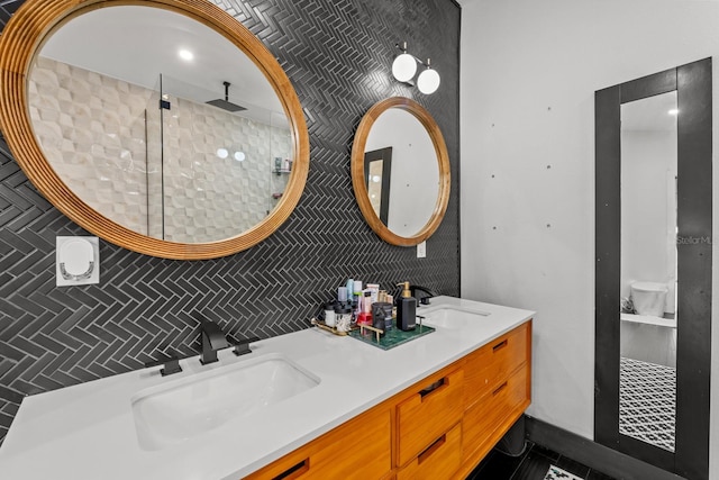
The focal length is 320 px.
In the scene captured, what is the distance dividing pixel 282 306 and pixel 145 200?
675 mm

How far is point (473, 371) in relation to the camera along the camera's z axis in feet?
4.48

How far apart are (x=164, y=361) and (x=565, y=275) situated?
211 cm

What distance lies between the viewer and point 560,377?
1972mm

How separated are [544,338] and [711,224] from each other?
1.01 m

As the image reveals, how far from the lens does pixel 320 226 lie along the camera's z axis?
1.57 metres

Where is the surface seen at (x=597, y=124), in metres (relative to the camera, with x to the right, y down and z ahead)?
(1.34, -0.65, 1.80)

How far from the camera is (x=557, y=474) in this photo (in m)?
1.80

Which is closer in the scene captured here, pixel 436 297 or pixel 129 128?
pixel 129 128

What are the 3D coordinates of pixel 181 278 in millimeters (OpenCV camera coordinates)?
(-643, 138, 1150)

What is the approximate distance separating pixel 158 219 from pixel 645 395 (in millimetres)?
2416

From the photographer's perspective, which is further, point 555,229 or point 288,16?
point 555,229

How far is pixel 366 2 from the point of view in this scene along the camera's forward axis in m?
1.81

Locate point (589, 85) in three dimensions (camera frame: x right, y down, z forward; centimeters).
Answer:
(134, -90, 185)

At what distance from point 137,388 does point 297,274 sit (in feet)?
2.31

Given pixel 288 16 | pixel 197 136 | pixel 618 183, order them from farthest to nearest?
pixel 618 183 → pixel 288 16 → pixel 197 136

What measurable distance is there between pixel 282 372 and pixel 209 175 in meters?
0.78

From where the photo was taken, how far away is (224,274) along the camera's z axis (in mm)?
1255

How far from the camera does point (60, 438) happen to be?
727 mm

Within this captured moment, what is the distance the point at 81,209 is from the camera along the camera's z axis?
3.07 feet

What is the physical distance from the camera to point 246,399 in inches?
42.8

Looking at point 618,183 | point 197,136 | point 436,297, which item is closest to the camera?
point 197,136
